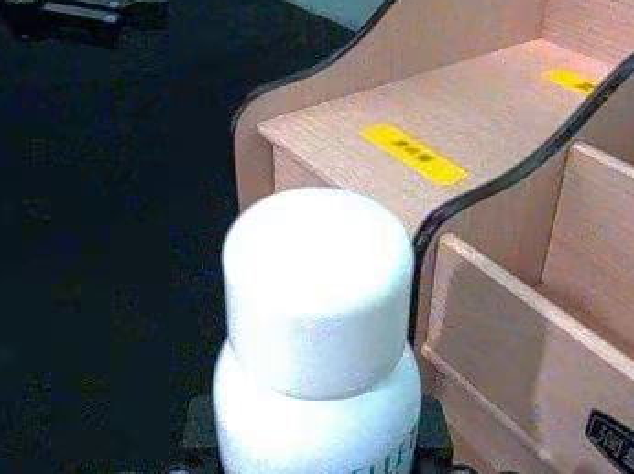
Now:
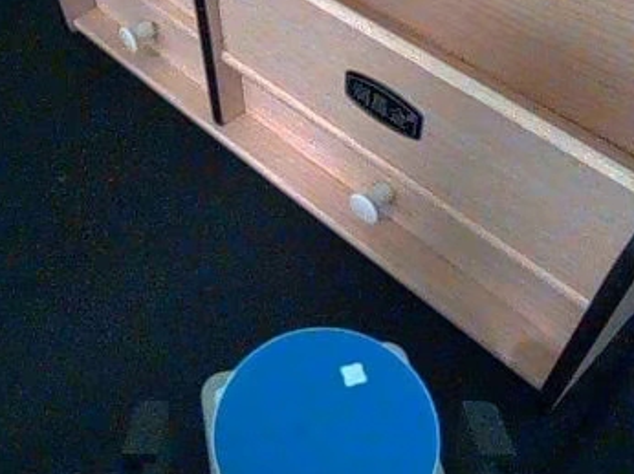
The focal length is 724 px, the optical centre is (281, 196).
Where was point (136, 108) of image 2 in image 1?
hidden
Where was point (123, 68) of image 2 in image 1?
hidden
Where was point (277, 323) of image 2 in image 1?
out of view
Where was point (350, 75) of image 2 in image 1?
[598, 417]
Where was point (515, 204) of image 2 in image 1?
out of view
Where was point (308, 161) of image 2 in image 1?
out of view
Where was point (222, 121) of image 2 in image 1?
hidden
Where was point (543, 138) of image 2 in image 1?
out of view
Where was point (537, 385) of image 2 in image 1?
out of view
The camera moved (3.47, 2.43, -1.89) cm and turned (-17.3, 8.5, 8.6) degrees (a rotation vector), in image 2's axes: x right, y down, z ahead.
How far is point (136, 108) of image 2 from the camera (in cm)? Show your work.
Match in image 1: hidden, so can't triangulate
Estimated depth: about 32.2 cm
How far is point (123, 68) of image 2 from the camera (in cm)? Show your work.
Match in image 1: hidden, so can't triangulate
Estimated depth: about 33.9 cm
